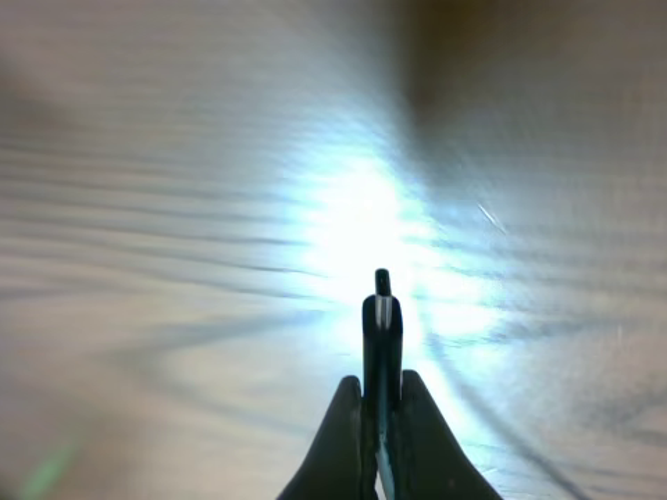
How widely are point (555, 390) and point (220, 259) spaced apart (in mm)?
138

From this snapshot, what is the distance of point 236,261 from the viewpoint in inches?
6.75

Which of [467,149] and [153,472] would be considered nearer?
[467,149]

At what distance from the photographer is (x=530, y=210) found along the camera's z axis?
0.136m

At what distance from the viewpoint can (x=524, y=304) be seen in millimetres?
153

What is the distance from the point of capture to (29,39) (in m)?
0.147

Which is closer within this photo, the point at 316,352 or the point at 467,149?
the point at 467,149

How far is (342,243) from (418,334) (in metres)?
0.046

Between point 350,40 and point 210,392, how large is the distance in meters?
0.163

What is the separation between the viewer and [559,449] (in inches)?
7.20

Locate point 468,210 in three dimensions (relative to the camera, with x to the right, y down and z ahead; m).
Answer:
(0.043, -0.013, 0.141)

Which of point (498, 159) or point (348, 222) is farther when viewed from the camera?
point (348, 222)

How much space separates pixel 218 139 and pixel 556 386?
153mm

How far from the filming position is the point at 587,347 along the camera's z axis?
15.6cm

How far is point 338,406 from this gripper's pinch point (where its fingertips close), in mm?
15

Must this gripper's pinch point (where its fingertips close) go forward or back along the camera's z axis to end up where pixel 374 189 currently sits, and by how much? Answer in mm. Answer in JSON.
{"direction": "forward", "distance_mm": 50}

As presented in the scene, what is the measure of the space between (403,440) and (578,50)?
0.106 metres

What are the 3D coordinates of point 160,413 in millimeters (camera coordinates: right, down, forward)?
(-84, 80, 228)

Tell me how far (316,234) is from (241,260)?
0.106 ft

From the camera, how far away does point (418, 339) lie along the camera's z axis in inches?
6.71

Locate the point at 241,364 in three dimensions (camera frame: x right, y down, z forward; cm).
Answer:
(-3.9, 5.0, 19.9)

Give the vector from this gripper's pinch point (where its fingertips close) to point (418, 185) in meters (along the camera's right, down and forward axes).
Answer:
(0.020, -0.055, 0.046)

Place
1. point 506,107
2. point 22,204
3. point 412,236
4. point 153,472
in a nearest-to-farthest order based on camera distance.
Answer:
point 506,107, point 412,236, point 22,204, point 153,472

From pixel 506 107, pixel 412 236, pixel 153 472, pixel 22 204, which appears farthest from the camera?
pixel 153 472

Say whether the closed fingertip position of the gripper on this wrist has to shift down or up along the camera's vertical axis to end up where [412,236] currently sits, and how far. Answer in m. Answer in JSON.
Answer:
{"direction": "up", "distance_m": 0.039}

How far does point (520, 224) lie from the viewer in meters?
0.139

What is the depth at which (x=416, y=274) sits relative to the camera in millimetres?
157
